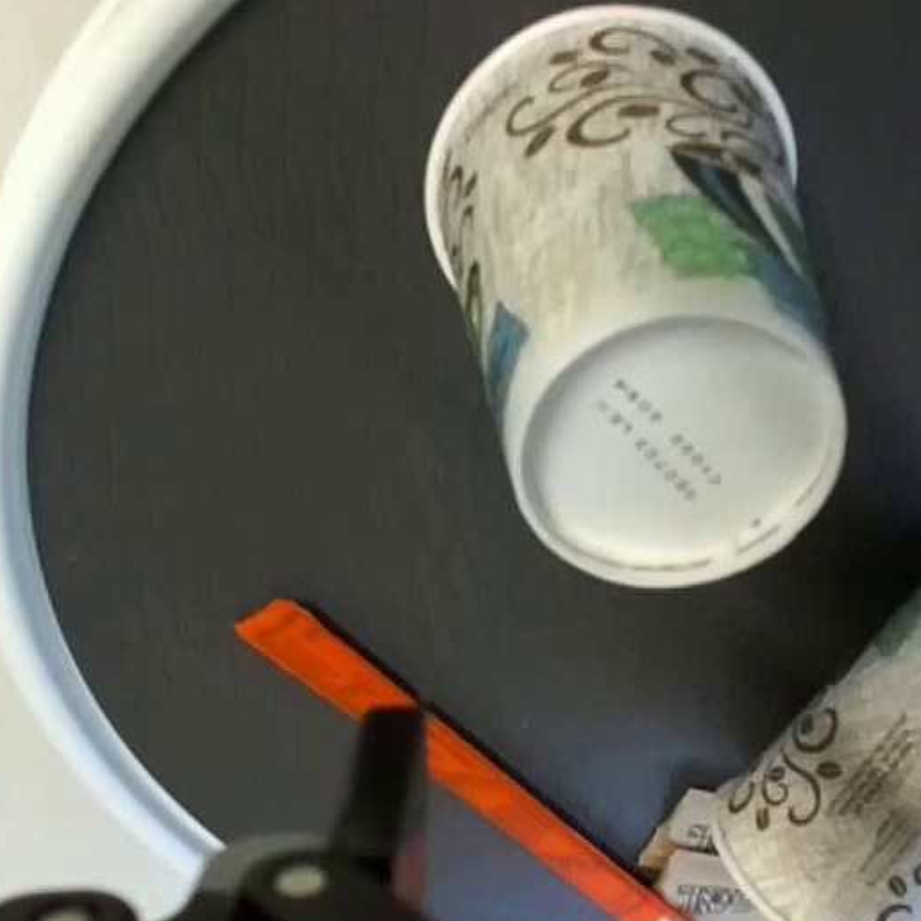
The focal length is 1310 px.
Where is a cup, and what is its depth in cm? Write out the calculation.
Location: (612, 208)
Opposite edges: (466, 328), (807, 264)
Span in the image = sqrt((807 - 466)^2 + (328 - 264)^2) = 347 px
Actual span: about 6.5 cm
Distance = focal length * actual span / span in the image = 1310 * 6.5 / 347 = 24.5 cm
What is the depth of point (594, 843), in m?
0.475
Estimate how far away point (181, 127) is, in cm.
30.5
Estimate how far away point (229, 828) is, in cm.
46.4
